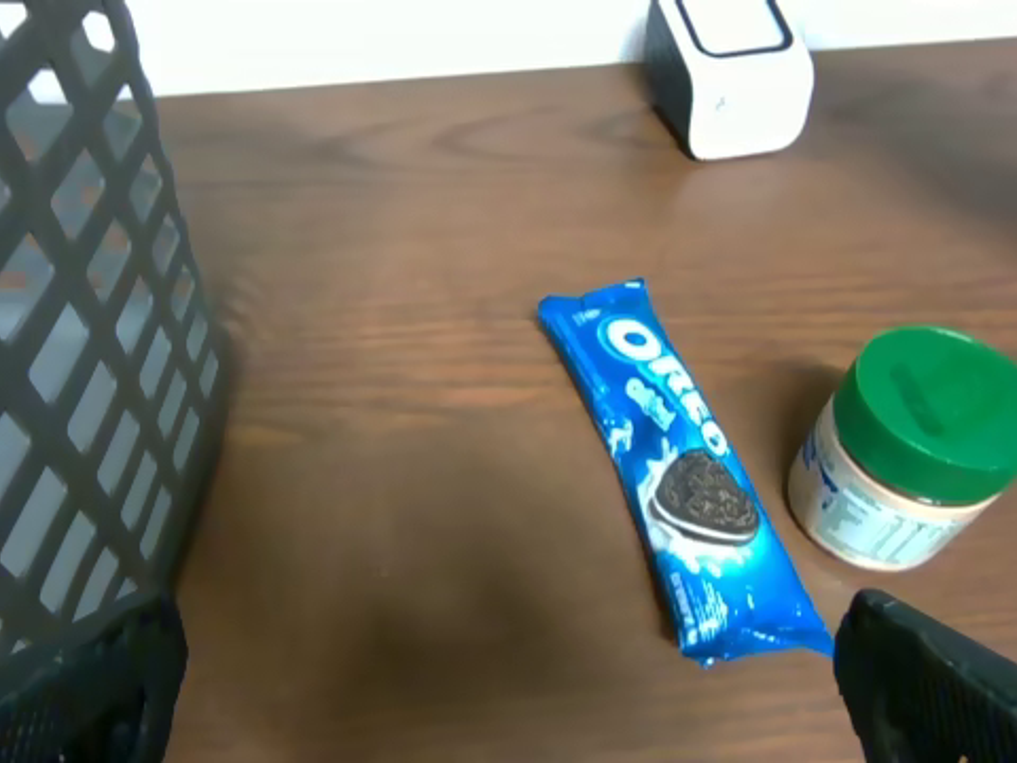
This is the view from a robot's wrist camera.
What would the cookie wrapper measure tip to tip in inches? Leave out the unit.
7.2
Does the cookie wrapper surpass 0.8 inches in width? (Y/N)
Y.
